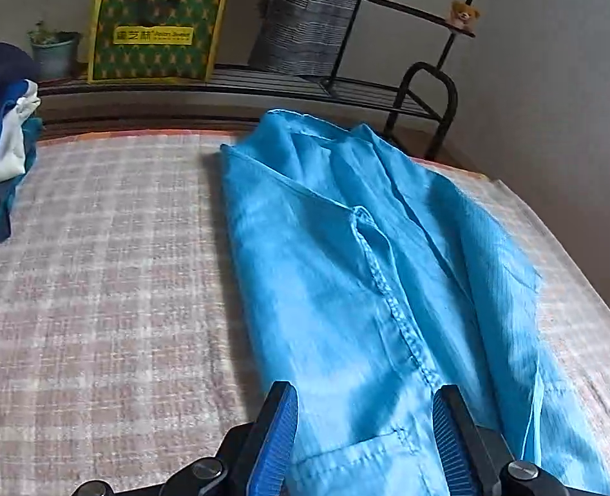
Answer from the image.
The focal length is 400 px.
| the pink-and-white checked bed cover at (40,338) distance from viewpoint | 10.8 in |
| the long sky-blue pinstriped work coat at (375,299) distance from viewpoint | 14.3 in |
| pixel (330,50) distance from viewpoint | 36.9 in |
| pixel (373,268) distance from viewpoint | 15.3 in |
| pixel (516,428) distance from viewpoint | 10.5 in |
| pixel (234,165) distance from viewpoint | 18.4 in |
